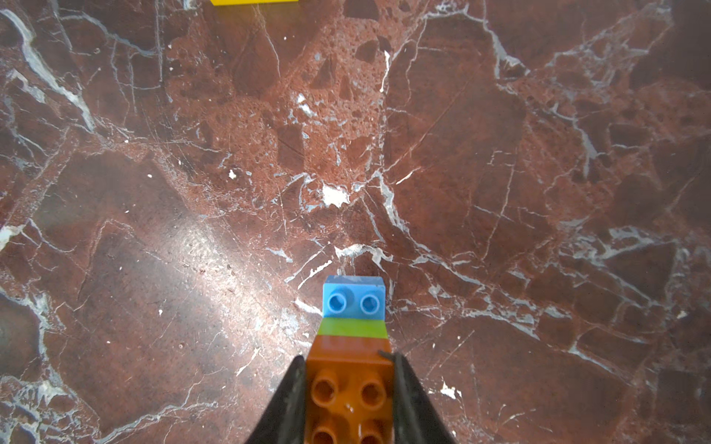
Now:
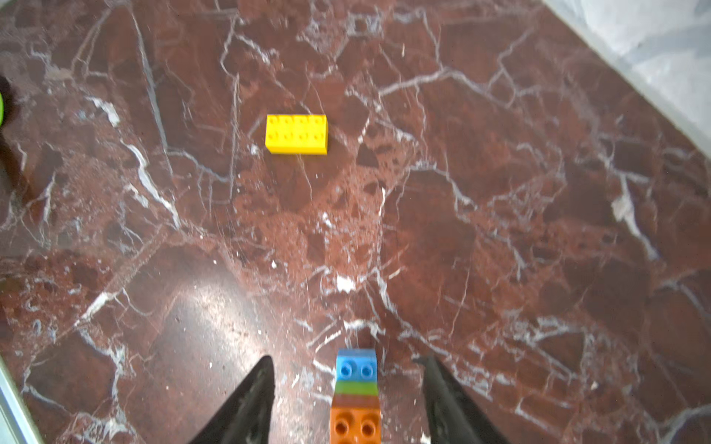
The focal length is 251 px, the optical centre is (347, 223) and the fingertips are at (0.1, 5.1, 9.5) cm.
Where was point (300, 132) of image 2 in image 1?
out of view
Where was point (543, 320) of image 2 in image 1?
[617, 231]
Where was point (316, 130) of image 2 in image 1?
out of view
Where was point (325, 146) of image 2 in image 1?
out of view
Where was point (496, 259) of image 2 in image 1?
[554, 148]
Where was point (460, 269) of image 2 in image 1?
[500, 166]
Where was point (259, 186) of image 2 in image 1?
[200, 60]
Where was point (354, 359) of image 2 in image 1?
[350, 287]
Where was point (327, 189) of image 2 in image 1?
[301, 58]
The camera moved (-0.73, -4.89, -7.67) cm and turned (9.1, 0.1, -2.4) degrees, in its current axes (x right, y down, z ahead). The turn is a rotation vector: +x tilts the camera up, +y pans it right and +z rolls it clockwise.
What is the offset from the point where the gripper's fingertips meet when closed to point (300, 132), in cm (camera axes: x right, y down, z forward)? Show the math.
Match in image 1: out of view, so can't triangulate
Depth by eye: about 26.5 cm
Right of the camera: about -5.0 cm
Down from the camera: about -9.1 cm
From the fingertips = (right, down, depth) - fingertips = (-5.0, -9.1, 26.5) - (0.1, 5.1, 9.5) = (-5.1, -14.2, 17.0) cm
Between the fingers? no
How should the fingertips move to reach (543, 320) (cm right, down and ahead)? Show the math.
Match in image 1: (617, 231)
Lens distortion: small
Corrected for the turn = (617, 231) rotated by (-9.1, -0.1, 2.4) degrees = (620, 283)
Disparity in x = 620 - 543 = 77 px
Pixels from centre = 620 - 347 = 273 px
Depth = (focal length * move right - pixels from centre * move ahead) / disparity = (251 * (-0.73) - 273 * (-7.67)) / 77 = (-183.23 - (-2093.91)) / 77 = 1910.68 / 77 = 24.8 cm
Right of the camera: about 19.5 cm
Down from the camera: about 9.0 cm
From the fingertips = (right, down, depth) - fingertips = (19.5, 9.0, 24.8) - (0.1, 5.1, 9.5) = (19.4, 3.9, 15.3) cm
Between the fingers? no
